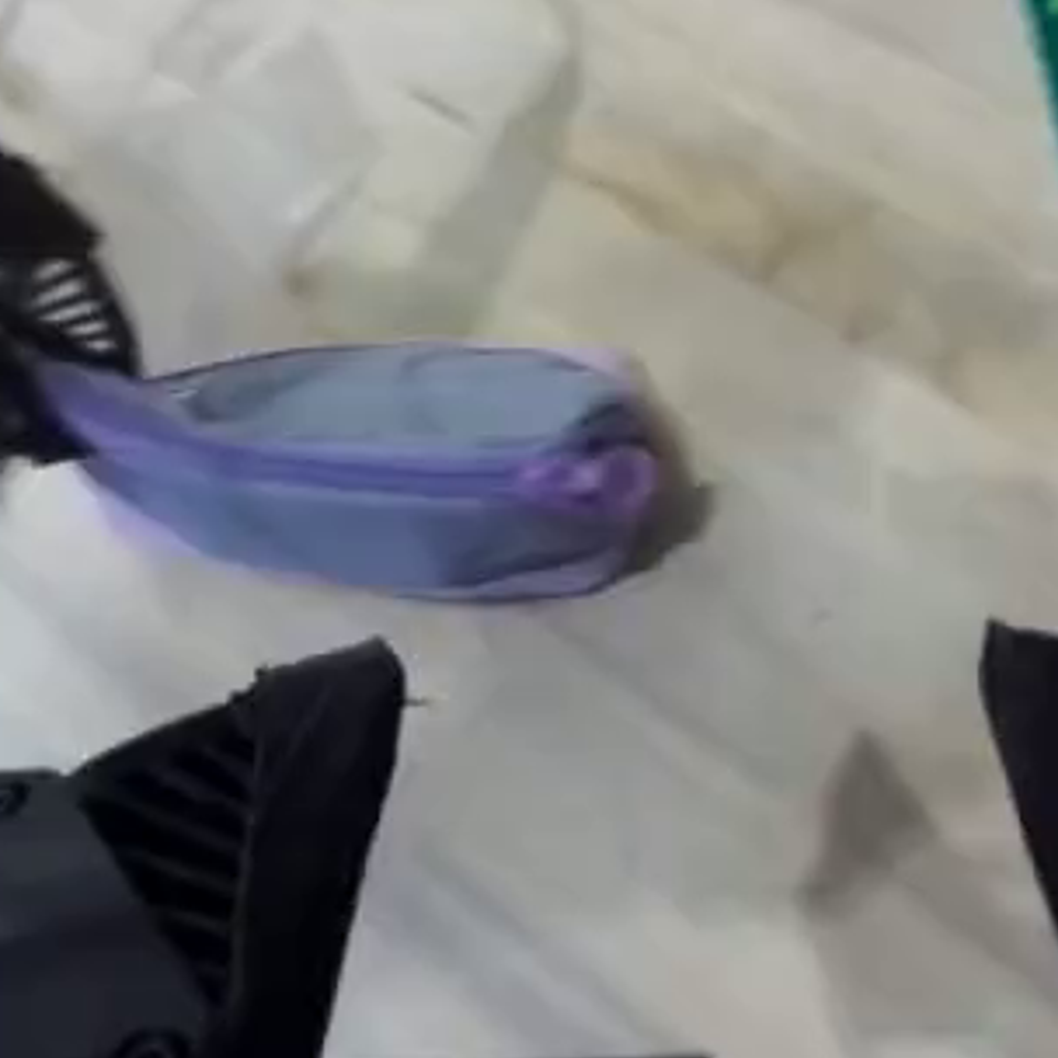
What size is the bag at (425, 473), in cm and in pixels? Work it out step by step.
True span ≈ 18.9 cm
Edges: (88, 473), (659, 473)
Span in the image = 659 − 88 = 571 px
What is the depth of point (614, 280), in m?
0.450
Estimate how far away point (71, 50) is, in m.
0.539
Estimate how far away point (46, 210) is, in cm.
38.1
